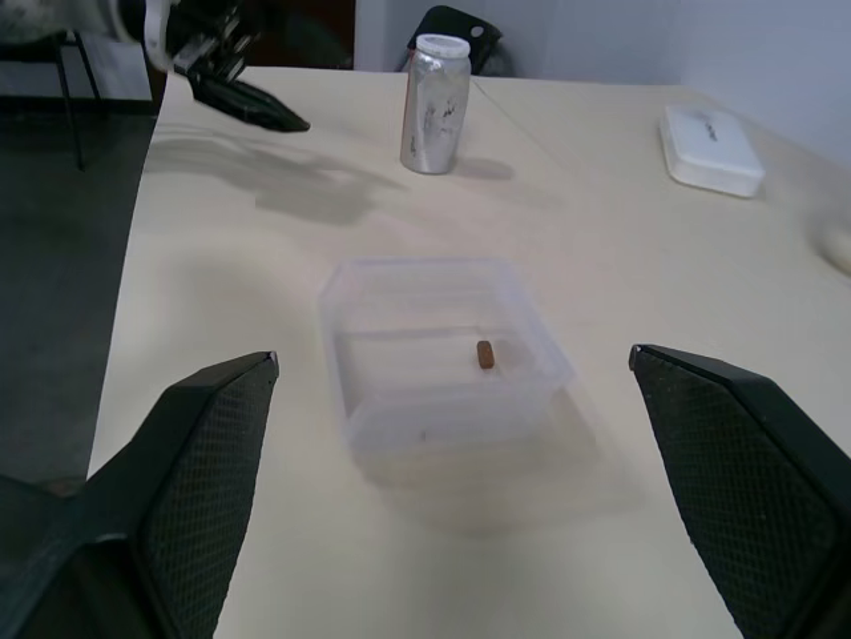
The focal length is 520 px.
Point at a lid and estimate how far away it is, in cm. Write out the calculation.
Position in the image: (450, 47)
Edges: (416, 43), (470, 49)
Size in pixels = sqrt((470 - 416)**2 + (49 - 43)**2) = 54 px
Real size ~ 4.4 cm
Distance = focal length * real size / size in pixels = 520 * 4.4 / 54 = 42.4 cm
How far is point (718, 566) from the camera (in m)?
0.074
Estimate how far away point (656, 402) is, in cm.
9.5
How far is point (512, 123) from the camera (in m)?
0.593
